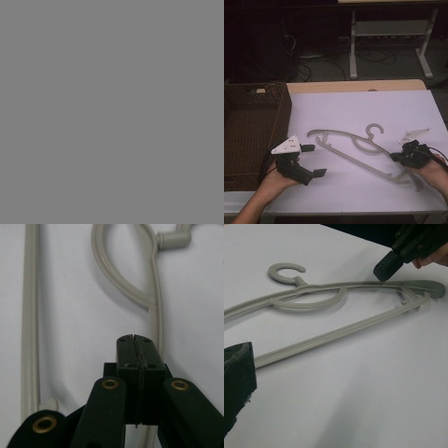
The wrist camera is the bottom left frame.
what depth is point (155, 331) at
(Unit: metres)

approximately 0.143 m

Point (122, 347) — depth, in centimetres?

approximately 9.2 cm

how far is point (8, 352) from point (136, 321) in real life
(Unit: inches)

approximately 4.0 in

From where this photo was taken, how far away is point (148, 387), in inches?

approximately 3.0 in

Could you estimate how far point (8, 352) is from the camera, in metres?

approximately 0.156 m

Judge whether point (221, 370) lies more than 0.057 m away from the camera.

yep

